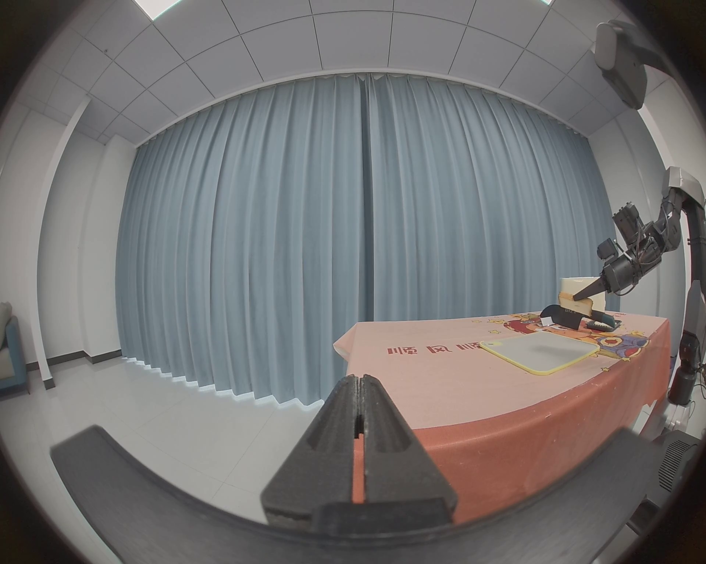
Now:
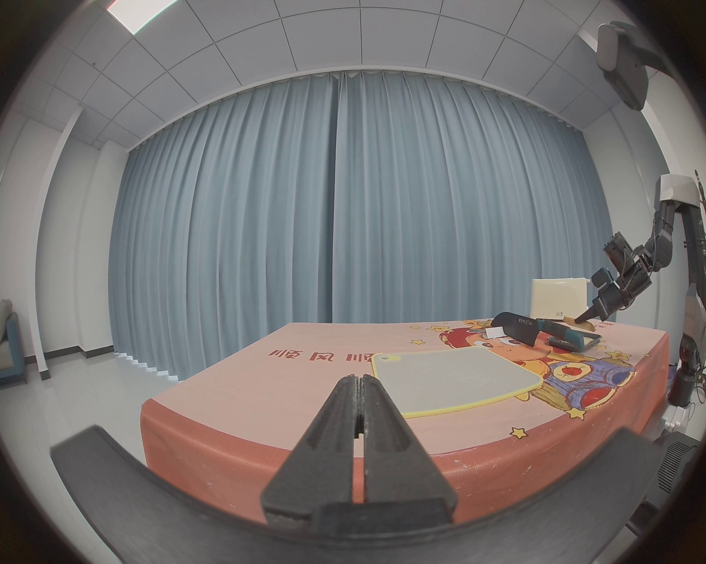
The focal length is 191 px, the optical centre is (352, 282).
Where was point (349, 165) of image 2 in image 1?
[385, 168]
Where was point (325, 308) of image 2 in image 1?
[365, 308]
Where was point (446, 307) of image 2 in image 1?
[476, 305]
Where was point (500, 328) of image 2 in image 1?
[549, 318]
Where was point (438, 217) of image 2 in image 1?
[468, 220]
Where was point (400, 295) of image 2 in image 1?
[436, 294]
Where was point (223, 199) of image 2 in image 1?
[251, 196]
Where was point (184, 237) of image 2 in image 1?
[206, 235]
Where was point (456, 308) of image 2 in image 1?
[486, 305]
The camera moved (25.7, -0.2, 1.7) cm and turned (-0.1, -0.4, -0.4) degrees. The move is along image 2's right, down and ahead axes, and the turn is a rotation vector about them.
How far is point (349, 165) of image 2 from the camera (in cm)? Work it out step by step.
Same point in image 1: (385, 168)
Lens distortion: too large to triangulate
Depth by eye ≈ 116.2 cm
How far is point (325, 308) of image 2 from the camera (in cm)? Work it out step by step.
Same point in image 1: (365, 308)
Lens distortion: small
Without the rotation = (365, 308) rotated by (0.1, 0.4, 0.4) degrees = (366, 308)
Shift in x = 366 − 325 = 41 px
Pixels from centre = 366 − 352 = 14 px
Depth = (focal length × move right − pixels from centre × move ahead) / shift = (191 × 25.7 − 14 × 1.7) / 41 = (4908.7 − 23.8) / 41 = 4884.9 / 41 = 119.1 cm
